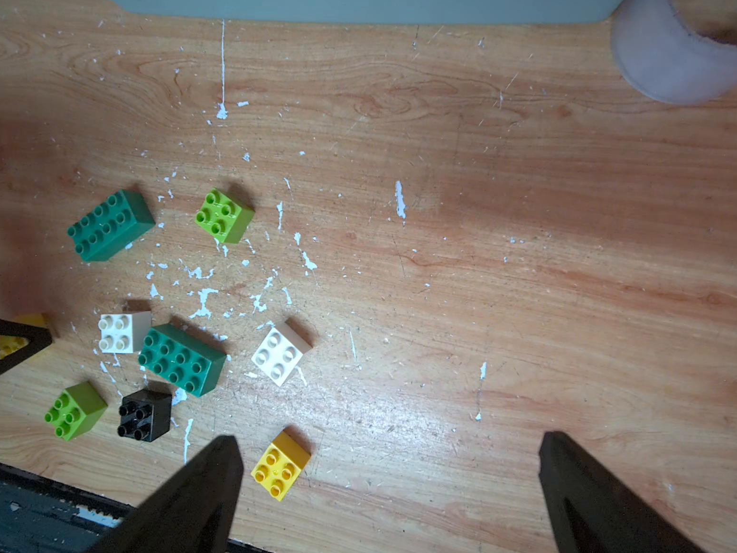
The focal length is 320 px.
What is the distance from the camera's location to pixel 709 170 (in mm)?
203

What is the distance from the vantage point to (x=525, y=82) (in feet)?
0.749

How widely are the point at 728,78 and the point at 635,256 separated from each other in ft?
0.365

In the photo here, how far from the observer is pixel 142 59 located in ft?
0.989

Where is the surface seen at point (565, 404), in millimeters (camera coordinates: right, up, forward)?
(146, -88, 228)

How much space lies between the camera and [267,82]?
0.275 metres

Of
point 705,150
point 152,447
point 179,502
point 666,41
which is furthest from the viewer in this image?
point 152,447

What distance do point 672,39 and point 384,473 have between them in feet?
1.098

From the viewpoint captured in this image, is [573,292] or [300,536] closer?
[573,292]

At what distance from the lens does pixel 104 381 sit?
0.319m

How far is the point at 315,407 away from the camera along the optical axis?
0.893 feet

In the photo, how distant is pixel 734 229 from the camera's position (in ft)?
0.659

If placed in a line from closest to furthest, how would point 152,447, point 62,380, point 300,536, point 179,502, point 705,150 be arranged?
point 179,502 → point 705,150 → point 300,536 → point 152,447 → point 62,380

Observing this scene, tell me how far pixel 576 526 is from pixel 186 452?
32.1cm

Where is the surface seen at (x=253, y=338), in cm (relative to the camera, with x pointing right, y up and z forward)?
(-9.8, -4.9, 28.3)

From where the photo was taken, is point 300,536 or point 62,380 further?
point 62,380

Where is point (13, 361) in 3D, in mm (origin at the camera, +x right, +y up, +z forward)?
(-305, -68, 298)

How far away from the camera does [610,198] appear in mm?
218

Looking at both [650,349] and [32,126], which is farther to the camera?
[32,126]

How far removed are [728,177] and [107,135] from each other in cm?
50.5

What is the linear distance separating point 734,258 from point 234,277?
37.6 centimetres

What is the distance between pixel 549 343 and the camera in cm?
22.9

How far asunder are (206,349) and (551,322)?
0.281 metres
